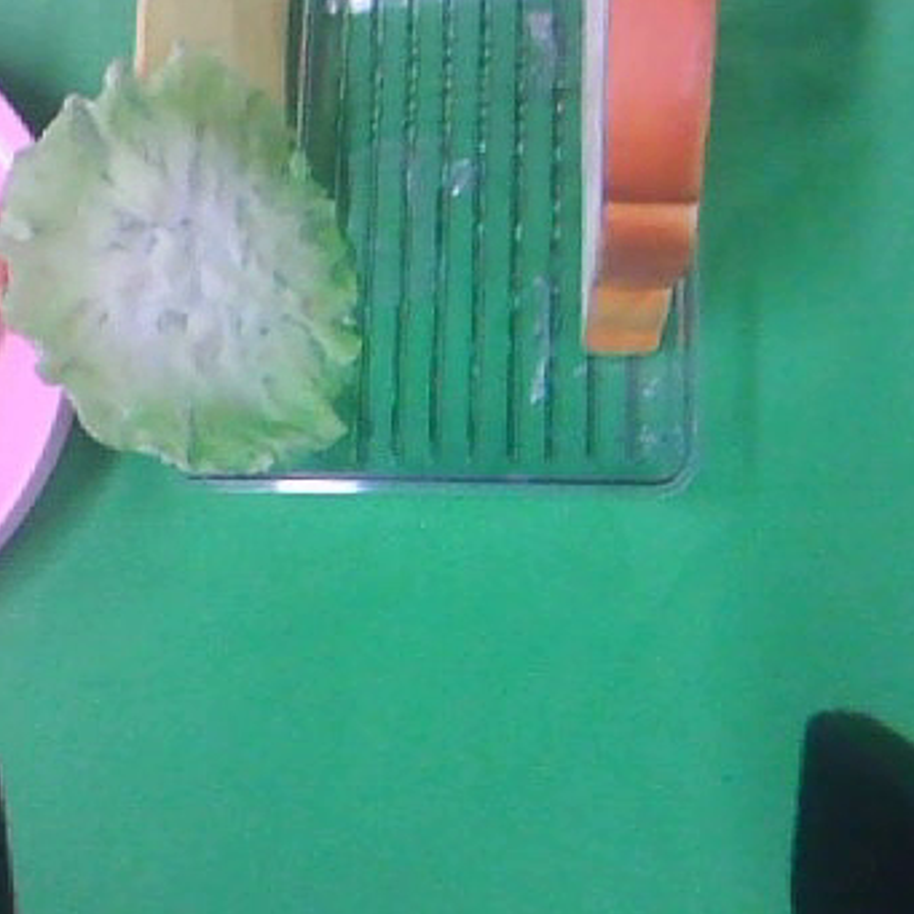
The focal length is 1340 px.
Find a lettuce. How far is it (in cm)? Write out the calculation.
Position in the image: (172, 245)
Edges: (79, 96), (277, 461)
Apparent size = sqrt((277 - 79)^2 + (461 - 96)^2) = 415 px
Actual size: about 10.0 cm
Depth = focal length * actual size / apparent size = 1340 * 10.0 / 415 = 32.3 cm
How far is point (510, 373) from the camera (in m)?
0.369
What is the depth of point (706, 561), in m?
0.349
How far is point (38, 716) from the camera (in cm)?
38.7
